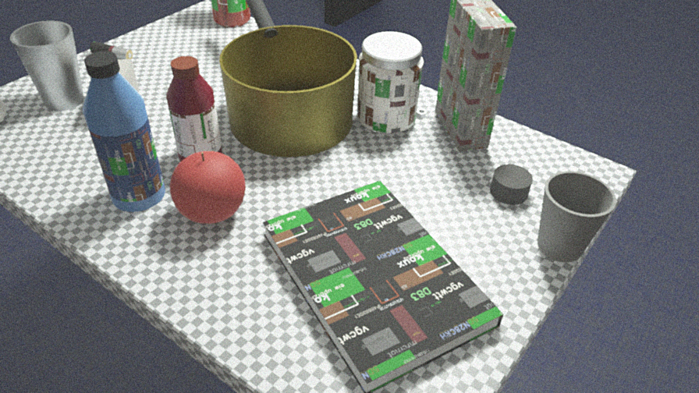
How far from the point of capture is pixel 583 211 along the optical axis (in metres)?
0.622

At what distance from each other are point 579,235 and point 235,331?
343mm

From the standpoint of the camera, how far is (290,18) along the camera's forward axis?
96.99 inches

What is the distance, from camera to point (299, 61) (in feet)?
2.714

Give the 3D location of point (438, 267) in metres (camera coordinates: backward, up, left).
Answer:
(-0.579, -0.070, -0.087)

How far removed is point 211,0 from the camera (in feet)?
3.181

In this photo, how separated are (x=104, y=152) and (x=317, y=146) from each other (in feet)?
0.819

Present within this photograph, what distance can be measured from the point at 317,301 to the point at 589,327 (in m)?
0.997

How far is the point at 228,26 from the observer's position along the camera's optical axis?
0.984 meters

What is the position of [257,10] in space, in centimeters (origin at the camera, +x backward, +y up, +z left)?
(-81.3, 25.7, 12.6)

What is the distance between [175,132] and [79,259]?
17.7 centimetres

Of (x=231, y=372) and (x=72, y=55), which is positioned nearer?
(x=231, y=372)

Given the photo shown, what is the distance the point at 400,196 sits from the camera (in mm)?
687

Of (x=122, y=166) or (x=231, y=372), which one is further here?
(x=122, y=166)

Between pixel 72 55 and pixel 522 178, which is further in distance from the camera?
pixel 72 55

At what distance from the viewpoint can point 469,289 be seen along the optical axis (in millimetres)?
560

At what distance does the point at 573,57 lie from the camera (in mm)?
2279
